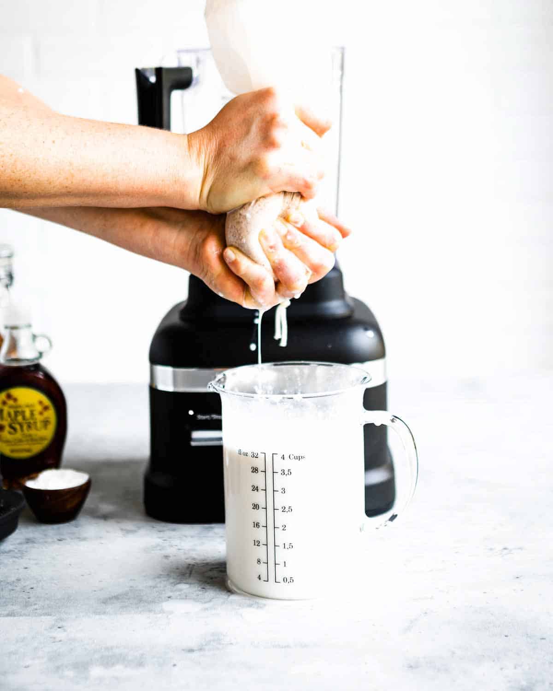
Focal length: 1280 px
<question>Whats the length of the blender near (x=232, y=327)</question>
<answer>400 mm</answer>
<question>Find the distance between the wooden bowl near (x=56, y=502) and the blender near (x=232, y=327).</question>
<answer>208 mm</answer>
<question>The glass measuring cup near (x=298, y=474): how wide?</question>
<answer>138 mm</answer>
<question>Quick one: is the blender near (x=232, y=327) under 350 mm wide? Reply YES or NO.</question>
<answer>YES</answer>
